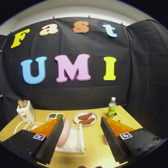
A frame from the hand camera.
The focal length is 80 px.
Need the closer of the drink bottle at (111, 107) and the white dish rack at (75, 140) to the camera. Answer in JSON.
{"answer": "white dish rack"}
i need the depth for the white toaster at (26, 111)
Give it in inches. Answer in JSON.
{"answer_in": 16.7}
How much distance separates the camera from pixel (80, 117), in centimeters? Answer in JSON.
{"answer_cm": 57.9}
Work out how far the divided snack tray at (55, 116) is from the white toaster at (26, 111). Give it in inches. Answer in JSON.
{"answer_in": 10.4}
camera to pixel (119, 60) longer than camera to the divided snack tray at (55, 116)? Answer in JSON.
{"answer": true}
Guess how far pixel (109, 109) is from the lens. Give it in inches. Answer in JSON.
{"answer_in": 21.2}
